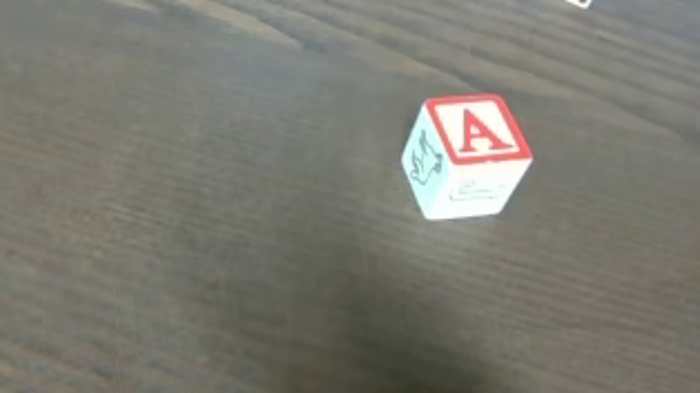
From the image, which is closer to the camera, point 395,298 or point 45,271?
point 45,271

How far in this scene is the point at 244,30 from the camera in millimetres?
298

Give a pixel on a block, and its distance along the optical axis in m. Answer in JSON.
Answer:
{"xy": [469, 157], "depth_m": 0.238}

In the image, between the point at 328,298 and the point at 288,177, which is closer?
the point at 328,298

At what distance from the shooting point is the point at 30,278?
8.29 inches

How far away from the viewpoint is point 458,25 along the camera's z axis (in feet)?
1.077

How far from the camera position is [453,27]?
1.071 ft

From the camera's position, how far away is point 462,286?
0.244m

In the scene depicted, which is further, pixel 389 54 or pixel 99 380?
pixel 389 54

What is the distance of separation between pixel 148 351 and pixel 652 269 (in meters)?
0.176

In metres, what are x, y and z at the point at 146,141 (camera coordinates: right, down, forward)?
(-0.073, -0.019, 0.252)

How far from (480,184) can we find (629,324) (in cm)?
6.8

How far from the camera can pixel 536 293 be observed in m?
0.249

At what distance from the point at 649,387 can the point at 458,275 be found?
0.068 m

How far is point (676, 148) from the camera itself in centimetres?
30.9

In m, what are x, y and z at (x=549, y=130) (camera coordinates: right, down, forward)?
(0.078, -0.026, 0.300)

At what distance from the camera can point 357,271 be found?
0.784 ft

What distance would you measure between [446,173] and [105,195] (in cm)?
11.2
